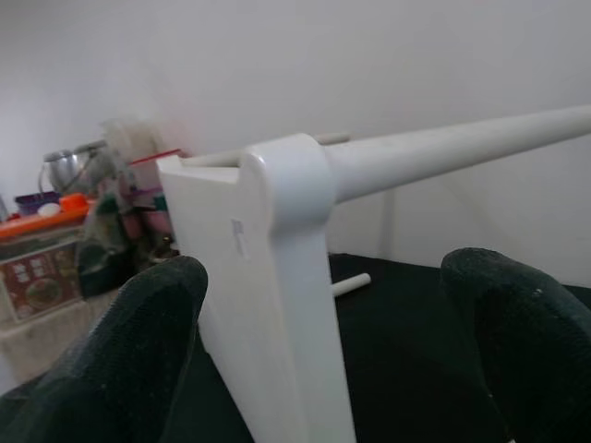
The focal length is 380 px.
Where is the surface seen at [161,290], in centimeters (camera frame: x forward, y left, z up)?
(7.5, 2.7, -1.4)

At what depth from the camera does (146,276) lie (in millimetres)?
81

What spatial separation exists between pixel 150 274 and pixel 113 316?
1.4 cm

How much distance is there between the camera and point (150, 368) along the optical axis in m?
0.068

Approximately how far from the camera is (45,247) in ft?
3.572

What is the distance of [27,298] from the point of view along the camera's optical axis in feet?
3.505

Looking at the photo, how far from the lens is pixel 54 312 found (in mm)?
1093

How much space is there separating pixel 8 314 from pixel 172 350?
1.281 meters

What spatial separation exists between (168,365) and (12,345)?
1.260 m

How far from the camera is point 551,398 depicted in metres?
0.063

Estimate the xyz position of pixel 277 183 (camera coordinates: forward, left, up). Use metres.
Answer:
(0.142, 0.008, 0.014)

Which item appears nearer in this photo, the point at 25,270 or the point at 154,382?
the point at 154,382

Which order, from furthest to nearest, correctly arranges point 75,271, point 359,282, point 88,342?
point 75,271 > point 359,282 > point 88,342

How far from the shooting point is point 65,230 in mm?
1119

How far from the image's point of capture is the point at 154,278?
0.258ft

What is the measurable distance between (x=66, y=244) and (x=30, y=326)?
0.804 ft

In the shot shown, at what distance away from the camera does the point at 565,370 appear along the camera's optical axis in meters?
0.062

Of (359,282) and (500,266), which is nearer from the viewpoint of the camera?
(500,266)

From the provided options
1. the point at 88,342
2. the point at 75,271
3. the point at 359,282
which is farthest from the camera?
the point at 75,271

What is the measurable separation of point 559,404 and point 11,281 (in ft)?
4.294

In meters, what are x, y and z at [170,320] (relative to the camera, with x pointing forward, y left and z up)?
(0.075, 0.026, -0.020)

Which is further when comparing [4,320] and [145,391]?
[4,320]
